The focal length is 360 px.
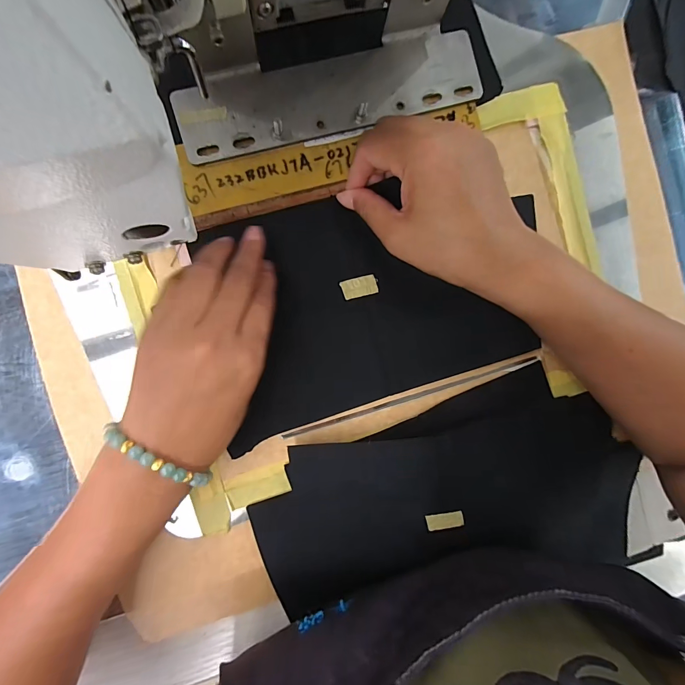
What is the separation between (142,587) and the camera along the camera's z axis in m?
0.260

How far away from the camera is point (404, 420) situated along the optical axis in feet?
0.892

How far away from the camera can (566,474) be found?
0.287 metres

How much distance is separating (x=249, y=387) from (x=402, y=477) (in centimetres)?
13.5

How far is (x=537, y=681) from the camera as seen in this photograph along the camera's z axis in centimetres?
16.7

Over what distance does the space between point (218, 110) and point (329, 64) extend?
8.5cm

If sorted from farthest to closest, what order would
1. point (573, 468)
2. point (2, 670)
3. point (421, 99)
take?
point (573, 468)
point (421, 99)
point (2, 670)

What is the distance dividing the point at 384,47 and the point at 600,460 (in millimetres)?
361

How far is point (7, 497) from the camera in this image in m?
0.249

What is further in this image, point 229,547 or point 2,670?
point 229,547

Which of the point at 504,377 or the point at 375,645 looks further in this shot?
the point at 504,377

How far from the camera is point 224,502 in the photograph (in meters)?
0.262

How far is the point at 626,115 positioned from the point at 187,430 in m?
0.402

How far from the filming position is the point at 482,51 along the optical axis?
0.268m

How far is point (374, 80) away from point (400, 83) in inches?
0.78

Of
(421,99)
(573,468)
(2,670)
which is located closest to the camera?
(2,670)

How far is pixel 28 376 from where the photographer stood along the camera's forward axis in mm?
249

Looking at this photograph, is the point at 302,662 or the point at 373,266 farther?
the point at 373,266

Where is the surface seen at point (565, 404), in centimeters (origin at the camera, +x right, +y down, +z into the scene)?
(17.8, 5.0, 28.6)

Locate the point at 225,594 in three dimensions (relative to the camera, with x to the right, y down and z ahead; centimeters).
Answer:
(-8.8, 18.9, 26.8)

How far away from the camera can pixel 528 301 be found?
21.9cm

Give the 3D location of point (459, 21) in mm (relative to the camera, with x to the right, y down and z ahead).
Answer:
(86, -236, 262)

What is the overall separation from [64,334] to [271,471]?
175 millimetres
